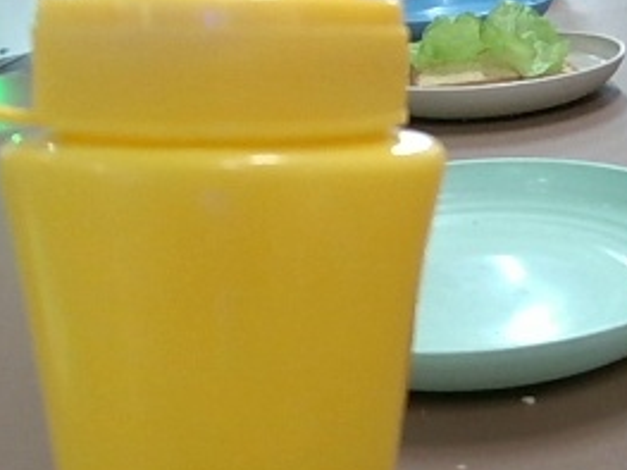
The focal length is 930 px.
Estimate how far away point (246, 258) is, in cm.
6.6
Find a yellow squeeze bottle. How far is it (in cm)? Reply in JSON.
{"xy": [227, 196], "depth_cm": 6.5}
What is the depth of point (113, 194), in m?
0.065
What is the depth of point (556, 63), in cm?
63.5
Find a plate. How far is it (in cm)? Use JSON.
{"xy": [466, 99], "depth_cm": 60.1}
